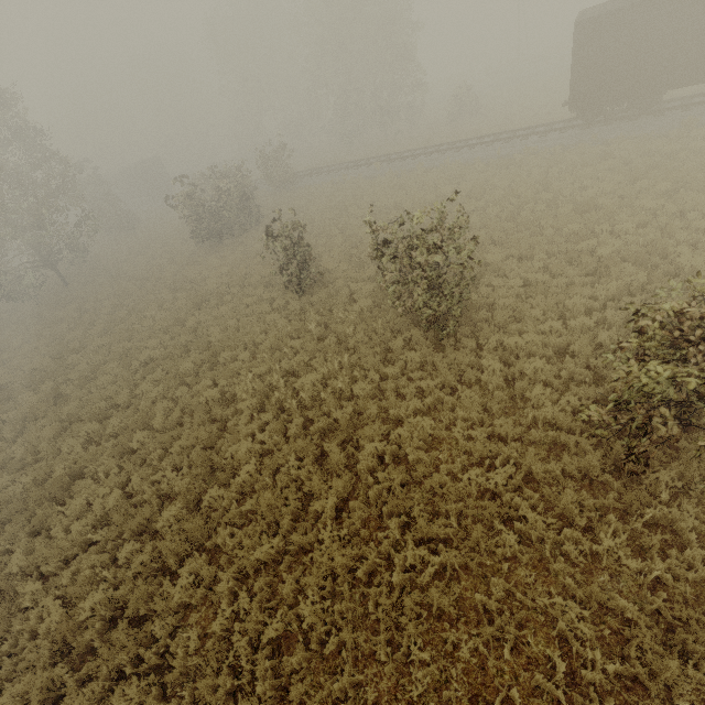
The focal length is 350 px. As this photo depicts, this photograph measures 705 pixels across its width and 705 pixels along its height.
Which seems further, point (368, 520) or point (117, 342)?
point (117, 342)

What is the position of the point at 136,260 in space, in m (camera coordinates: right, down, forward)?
(-17.49, -7.43, 28.48)

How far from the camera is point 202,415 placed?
10.8m

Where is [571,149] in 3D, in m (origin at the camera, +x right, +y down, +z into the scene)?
(11.50, -10.69, 18.55)

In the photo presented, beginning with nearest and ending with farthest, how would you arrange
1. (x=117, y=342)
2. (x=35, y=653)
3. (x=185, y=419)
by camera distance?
(x=35, y=653), (x=185, y=419), (x=117, y=342)

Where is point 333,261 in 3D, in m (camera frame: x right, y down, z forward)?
(-0.92, -4.34, 16.84)

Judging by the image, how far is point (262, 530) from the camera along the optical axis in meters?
7.71

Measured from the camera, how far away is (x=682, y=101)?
18.0 meters

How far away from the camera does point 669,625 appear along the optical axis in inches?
194

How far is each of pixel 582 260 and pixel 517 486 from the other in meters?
7.93

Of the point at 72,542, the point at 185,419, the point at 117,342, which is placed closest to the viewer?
the point at 72,542

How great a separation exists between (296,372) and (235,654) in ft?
22.5

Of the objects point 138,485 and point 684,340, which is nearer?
point 684,340

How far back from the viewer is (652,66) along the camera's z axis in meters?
16.4

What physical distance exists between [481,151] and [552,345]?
18.6 m

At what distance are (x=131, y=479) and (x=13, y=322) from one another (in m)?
22.8

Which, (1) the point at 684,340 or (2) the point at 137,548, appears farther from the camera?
(2) the point at 137,548

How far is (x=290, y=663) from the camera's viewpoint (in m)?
5.73

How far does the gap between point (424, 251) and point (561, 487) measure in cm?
583

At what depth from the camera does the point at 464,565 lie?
6.19 meters

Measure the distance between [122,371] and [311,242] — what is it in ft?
36.1

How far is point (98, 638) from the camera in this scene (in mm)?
6938
